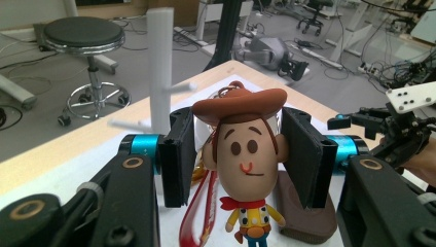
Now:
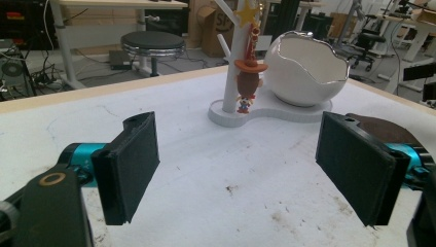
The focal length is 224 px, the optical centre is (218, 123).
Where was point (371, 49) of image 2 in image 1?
[321, 10]
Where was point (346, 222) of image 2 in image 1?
out of view
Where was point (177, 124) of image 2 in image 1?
hidden
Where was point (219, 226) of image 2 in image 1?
out of view
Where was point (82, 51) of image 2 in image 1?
out of view
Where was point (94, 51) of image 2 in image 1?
[12, 26]
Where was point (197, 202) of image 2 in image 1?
out of view
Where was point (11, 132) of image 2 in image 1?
out of view
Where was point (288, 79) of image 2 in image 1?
hidden
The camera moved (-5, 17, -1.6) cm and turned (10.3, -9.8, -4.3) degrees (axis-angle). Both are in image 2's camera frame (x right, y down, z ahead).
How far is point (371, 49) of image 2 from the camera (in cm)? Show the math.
Match in image 1: (321, 10)
Lens distortion: small
With the camera's turn undone = (321, 10) rotated by (-10.3, 9.8, 4.3) degrees = (369, 58)
Shift in y = 58 − 49 = 9 px, too small to triangulate
Depth by eye ≈ 364.7 cm
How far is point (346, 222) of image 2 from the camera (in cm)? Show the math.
Match in image 1: out of view, so can't triangulate
Depth by eye ≈ 20.9 cm
